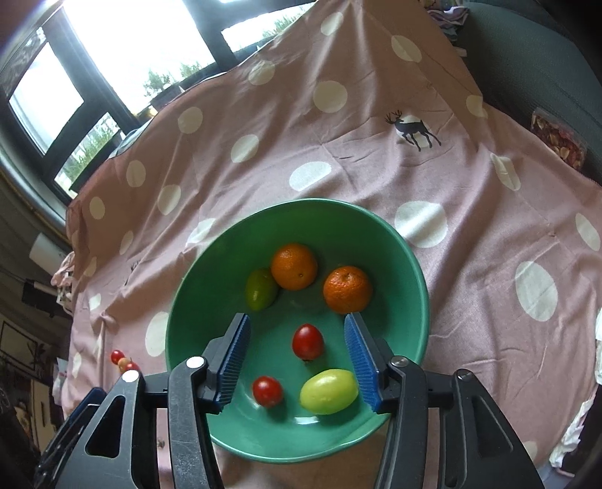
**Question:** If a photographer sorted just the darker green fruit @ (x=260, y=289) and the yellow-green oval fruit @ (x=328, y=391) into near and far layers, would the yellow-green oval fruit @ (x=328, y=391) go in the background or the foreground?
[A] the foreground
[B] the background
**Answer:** A

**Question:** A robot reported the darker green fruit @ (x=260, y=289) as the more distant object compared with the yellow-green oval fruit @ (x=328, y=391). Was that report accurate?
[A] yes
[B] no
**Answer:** A

